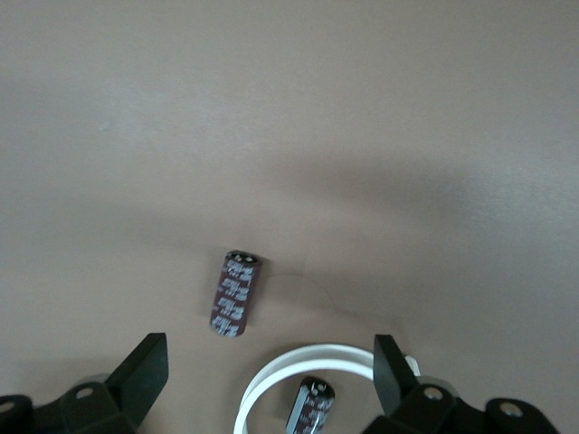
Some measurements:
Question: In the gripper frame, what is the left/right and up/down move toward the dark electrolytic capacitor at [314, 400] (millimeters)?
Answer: Right: 28 millimeters, down: 94 millimeters.

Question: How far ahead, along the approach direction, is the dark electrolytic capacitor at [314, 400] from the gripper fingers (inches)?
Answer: 4.4 inches.

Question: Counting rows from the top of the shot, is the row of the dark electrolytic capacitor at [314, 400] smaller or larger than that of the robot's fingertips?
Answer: Larger.

